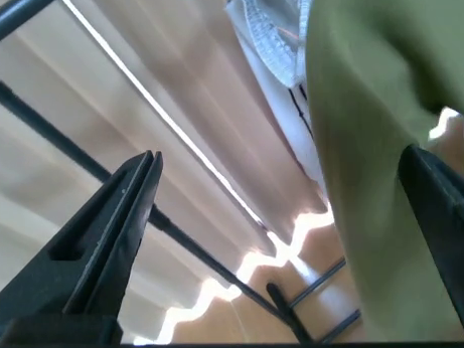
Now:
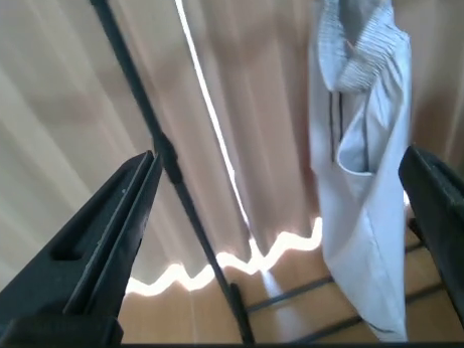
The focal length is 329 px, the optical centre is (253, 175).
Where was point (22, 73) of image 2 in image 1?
out of view
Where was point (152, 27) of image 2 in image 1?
[90, 80]
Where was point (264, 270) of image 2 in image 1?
[293, 258]
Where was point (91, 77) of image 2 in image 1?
[53, 149]
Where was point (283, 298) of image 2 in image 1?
[322, 280]
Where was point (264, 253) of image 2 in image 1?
[287, 242]
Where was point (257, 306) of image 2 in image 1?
[298, 297]
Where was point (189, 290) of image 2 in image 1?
[229, 300]
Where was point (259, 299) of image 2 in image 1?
[298, 289]
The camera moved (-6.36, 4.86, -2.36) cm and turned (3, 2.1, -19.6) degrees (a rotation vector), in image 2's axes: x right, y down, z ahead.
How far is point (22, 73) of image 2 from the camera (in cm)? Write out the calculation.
Match in image 1: out of view, so can't triangulate
Depth by eye ~ 69.4 cm
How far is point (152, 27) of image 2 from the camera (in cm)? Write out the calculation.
Match in image 1: (90, 80)
Lens distortion: small
Corrected for the turn = (90, 80) rotated by (-3, -2.1, 19.6) degrees = (117, 46)
Shift in x = 117 - 152 = -35 px
Pixels from centre = 117 - 253 = -136 px
Depth = (focal length * move right - pixels from centre * move ahead) / shift = (329 * (-6.36) - (-136) * (-2.36)) / (-35) = (-2092.44 - 320.96) / (-35) = -2413.4 / (-35) = 69.0 cm
